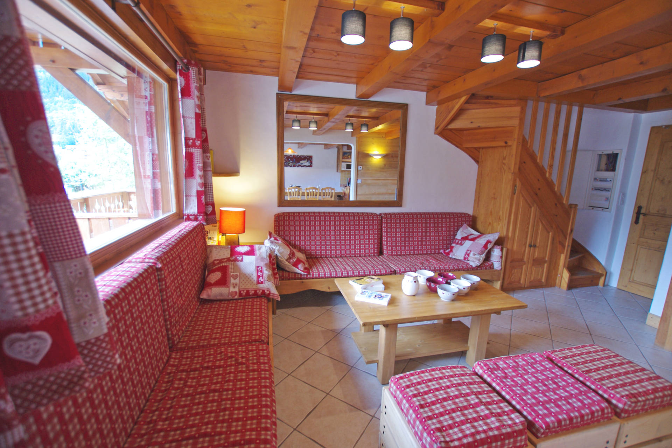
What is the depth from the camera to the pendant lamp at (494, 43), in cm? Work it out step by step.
Edge pixels: (494, 23), (491, 62)
Physical size across the view ~ 25.5 cm
Size in pixels = sqrt((494 - 491)**2 + (62 - 23)**2) = 39 px
Focal length ~ 280 px
Distance = focal length * physical size / size in pixels = 280 * 25.5 / 39 = 183.1 cm
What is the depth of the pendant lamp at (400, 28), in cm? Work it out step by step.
Edge pixels: (403, 5), (400, 50)
Physical size across the view ~ 26.9 cm
Size in pixels = sqrt((403 - 400)**2 + (50 - 5)**2) = 45 px
Distance = focal length * physical size / size in pixels = 280 * 26.9 / 45 = 167.4 cm
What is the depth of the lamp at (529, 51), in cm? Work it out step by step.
Edge pixels: (531, 30), (526, 68)
Physical size across the view ~ 25.8 cm
Size in pixels = sqrt((531 - 526)**2 + (68 - 30)**2) = 38 px
Distance = focal length * physical size / size in pixels = 280 * 25.8 / 38 = 190.1 cm
